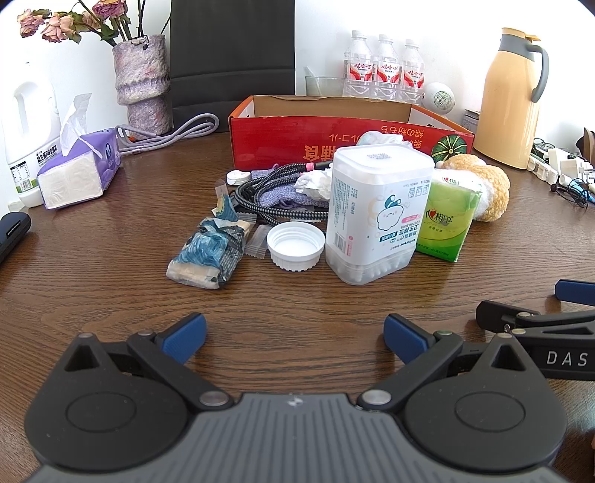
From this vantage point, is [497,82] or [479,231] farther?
[497,82]

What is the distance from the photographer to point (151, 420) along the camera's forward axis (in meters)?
0.046

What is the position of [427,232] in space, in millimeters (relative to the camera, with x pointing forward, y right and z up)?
(198, 102, 13)

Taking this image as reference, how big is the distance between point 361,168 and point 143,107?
22.49 inches

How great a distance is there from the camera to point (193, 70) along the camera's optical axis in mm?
444

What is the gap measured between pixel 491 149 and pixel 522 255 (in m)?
0.375

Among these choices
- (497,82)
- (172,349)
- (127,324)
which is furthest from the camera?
(497,82)

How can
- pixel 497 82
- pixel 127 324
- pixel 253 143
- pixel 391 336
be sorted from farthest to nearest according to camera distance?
1. pixel 497 82
2. pixel 253 143
3. pixel 127 324
4. pixel 391 336

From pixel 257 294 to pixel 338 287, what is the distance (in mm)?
54

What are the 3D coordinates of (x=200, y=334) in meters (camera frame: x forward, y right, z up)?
(0.135, -0.051, -0.045)

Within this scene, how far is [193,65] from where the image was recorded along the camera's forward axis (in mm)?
438

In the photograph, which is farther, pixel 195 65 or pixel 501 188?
pixel 195 65

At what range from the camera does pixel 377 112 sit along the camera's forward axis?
0.498m

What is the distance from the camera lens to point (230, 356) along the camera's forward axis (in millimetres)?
142

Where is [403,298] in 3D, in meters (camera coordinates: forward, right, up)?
(0.176, 0.072, -0.033)

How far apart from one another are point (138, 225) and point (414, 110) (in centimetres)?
52.3

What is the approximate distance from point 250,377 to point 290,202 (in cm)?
17.3

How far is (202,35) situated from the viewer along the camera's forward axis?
1.315 feet

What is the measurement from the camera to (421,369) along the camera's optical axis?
0.070 m

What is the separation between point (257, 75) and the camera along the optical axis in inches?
18.05

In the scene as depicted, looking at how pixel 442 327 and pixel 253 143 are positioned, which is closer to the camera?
pixel 442 327

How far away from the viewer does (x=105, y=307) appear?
6.38 inches

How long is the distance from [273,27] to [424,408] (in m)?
0.572
